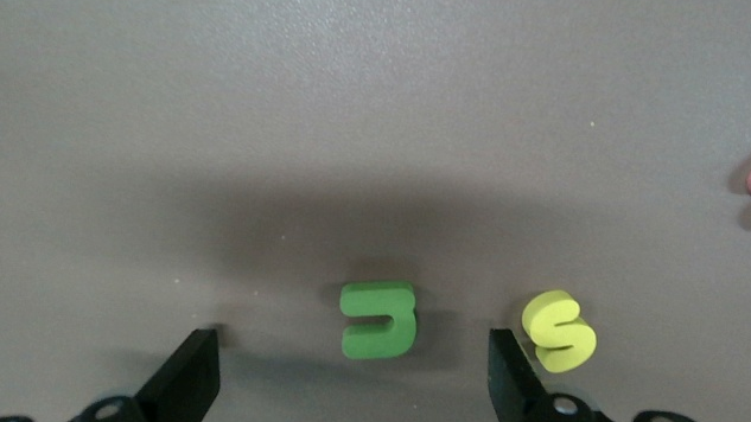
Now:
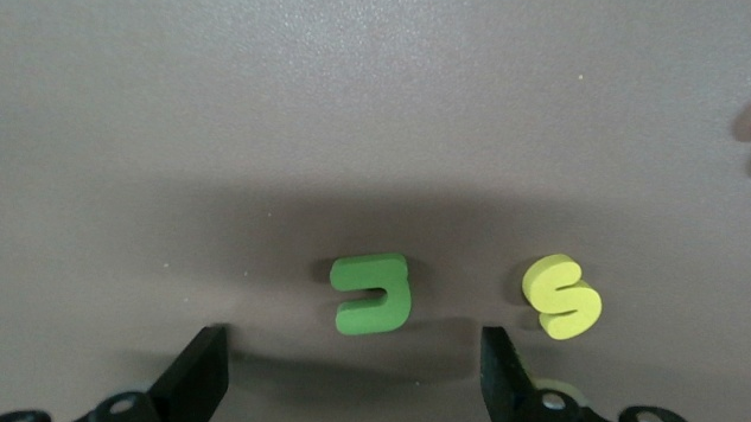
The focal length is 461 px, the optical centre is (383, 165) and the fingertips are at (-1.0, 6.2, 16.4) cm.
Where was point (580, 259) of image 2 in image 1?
[579, 296]
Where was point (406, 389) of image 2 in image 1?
[406, 410]
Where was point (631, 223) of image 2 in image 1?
[629, 264]
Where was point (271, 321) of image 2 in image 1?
[267, 323]
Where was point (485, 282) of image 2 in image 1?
[487, 312]
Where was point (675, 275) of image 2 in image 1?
[666, 316]
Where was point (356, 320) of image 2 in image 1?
[362, 345]
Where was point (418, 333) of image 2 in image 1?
[420, 359]
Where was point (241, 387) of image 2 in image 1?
[235, 384]
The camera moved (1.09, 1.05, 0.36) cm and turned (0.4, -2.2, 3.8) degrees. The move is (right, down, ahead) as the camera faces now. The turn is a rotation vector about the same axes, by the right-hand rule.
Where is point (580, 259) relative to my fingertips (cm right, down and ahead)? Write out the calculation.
Same point in image 1: (579, 296)
Lens distortion: small
Without the rotation = (579, 296) rotated by (-0.4, 2.2, -3.8) degrees = (609, 288)
Shift in x = 609 - 580 = 29 px
Pixels from centre = 609 - 383 = 226 px
Depth = (focal length * move right - pixels from centre * move ahead) / shift = (461 * 1.09 - 226 * 0.36) / 29 = (502.49 - 81.36) / 29 = 421.13 / 29 = 14.5 cm
Right of the camera = (x - centre x) * depth / focal length = (580 - 383) * 14.5 / 461 = 6.2 cm
Down from the camera = (y - centre y) * depth / focal length = (259 - 165) * 14.5 / 461 = 3.0 cm
From the fingertips = (right, down, depth) - fingertips = (6.2, 3.0, 14.5) - (-1.0, 6.2, 16.4) = (7.2, -3.2, -1.9) cm
Between the fingers? no
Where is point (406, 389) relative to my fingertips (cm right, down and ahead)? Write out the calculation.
Same point in image 1: (406, 410)
Lens distortion: small
Without the rotation = (406, 410) rotated by (-0.4, 2.2, -3.8) degrees = (440, 412)
Shift in x = 440 - 406 = 34 px
Pixels from centre = 440 - 383 = 57 px
Depth = (focal length * move right - pixels from centre * move ahead) / shift = (461 * 1.09 - 57 * 0.36) / 34 = (502.49 - 20.52) / 34 = 481.97 / 34 = 14.2 cm
Right of the camera = (x - centre x) * depth / focal length = (406 - 383) * 14.2 / 461 = 0.7 cm
Down from the camera = (y - centre y) * depth / focal length = (389 - 165) * 14.2 / 461 = 6.9 cm
From the fingertips = (right, down, depth) - fingertips = (0.7, 6.9, 14.2) - (-1.0, 6.2, 16.4) = (1.7, 0.7, -2.2) cm
Between the fingers? yes
